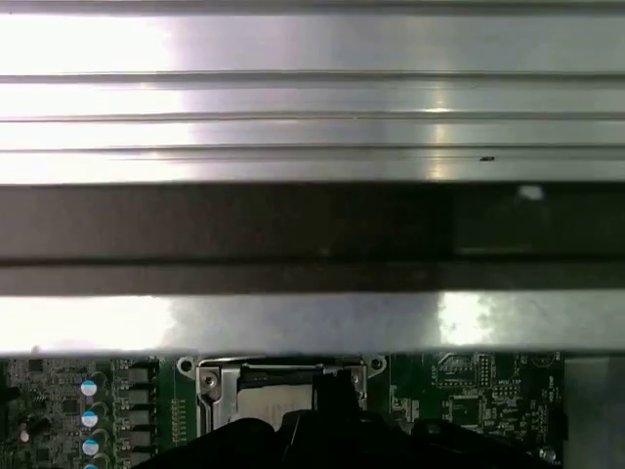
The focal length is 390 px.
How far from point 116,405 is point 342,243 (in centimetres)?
14.1

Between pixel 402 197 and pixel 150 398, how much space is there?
167mm

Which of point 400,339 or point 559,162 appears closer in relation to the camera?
point 400,339

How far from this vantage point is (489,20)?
0.21m

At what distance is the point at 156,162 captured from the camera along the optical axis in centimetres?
21.4

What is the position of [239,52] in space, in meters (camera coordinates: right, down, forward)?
(-0.038, -0.101, 0.208)

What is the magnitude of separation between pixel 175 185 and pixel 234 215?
3.7 centimetres

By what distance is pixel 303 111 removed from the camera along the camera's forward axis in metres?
0.21

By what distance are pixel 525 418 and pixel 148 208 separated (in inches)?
8.95

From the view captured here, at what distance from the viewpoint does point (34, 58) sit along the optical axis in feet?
0.68

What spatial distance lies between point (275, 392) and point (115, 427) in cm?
8.3

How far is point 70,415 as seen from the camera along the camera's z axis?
0.19 metres

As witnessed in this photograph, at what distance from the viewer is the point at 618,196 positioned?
21.8cm

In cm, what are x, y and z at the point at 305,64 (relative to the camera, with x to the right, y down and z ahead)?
(-0.3, -9.4, 20.9)

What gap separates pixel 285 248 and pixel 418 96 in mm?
111

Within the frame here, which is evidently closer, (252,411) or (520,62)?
(252,411)

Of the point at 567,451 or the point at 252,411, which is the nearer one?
the point at 252,411

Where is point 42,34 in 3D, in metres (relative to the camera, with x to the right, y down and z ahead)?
(-0.144, -0.110, 0.206)

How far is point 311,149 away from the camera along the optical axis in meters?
0.21

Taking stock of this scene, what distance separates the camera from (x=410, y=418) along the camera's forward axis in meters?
0.19

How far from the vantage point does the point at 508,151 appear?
0.22m
